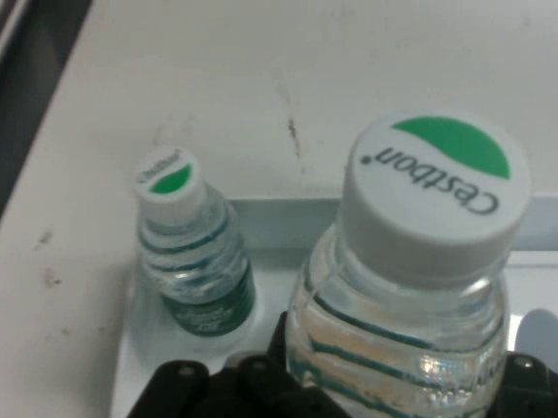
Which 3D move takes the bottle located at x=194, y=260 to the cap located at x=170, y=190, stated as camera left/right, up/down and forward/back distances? Left by 0.005 m, up by 0.033 m, back by 0.042 m
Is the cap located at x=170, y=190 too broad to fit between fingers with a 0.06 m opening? No
